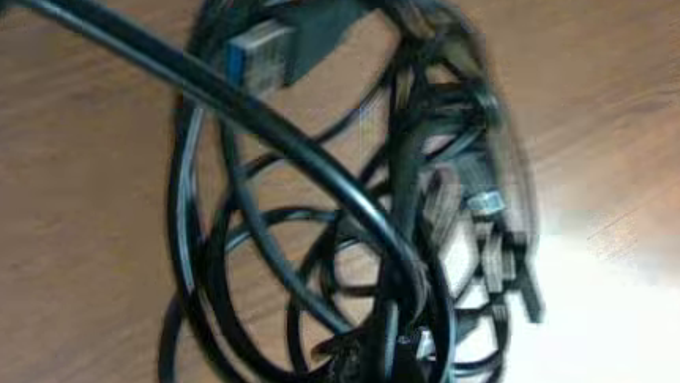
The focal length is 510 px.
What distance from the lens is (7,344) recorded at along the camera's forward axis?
0.279 meters

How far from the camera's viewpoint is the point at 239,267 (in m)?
0.321

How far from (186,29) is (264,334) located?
0.192 metres

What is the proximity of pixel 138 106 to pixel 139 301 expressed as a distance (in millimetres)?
111

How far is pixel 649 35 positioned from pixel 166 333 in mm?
483

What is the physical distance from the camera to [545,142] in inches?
16.20

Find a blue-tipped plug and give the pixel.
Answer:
[275,52]

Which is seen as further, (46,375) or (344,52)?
(344,52)

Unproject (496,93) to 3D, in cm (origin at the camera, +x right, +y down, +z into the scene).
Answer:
(12.3, -7.7, 39.4)

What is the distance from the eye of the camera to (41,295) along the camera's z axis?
0.934 ft

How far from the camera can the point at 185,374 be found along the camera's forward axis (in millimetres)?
308

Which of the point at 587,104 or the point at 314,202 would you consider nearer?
the point at 314,202

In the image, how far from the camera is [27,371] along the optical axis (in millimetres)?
281

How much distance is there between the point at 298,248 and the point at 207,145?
3.37 inches

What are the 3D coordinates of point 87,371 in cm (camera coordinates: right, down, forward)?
(-13.7, 9.8, 29.1)

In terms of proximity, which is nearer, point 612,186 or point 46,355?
point 46,355

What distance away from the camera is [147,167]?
0.305 meters

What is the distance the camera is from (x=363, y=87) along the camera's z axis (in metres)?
0.355
